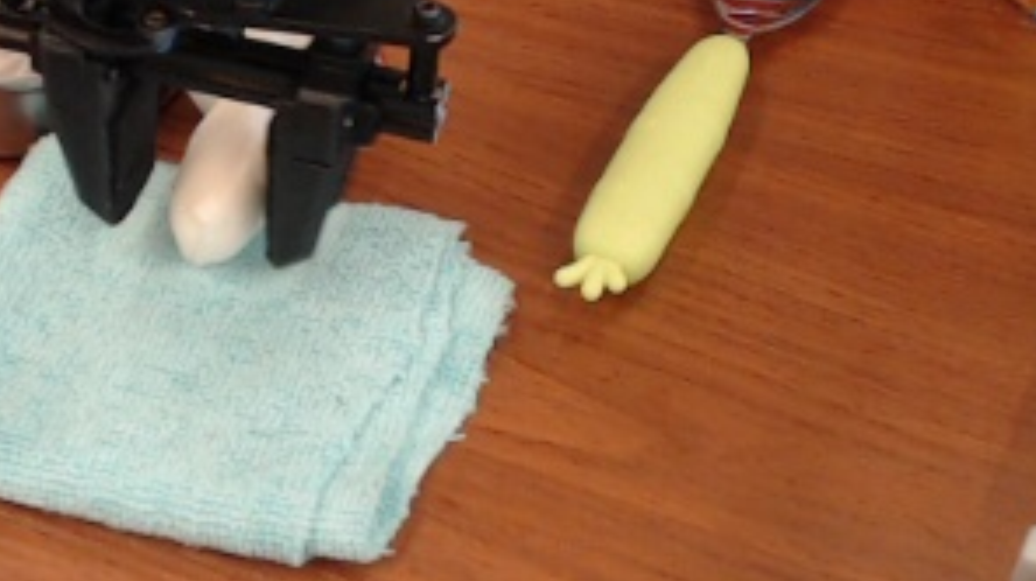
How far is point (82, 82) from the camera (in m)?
0.45
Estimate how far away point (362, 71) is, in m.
0.45
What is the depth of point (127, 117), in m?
0.47
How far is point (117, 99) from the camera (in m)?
0.46
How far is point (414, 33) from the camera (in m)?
0.43
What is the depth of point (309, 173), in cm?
44.8
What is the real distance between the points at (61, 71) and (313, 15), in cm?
5.8
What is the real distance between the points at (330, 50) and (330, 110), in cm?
1.4
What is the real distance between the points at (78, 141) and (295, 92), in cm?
5.3
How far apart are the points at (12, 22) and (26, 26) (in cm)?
0.3
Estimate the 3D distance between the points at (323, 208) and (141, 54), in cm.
5.1
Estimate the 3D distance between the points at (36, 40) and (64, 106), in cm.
1.6
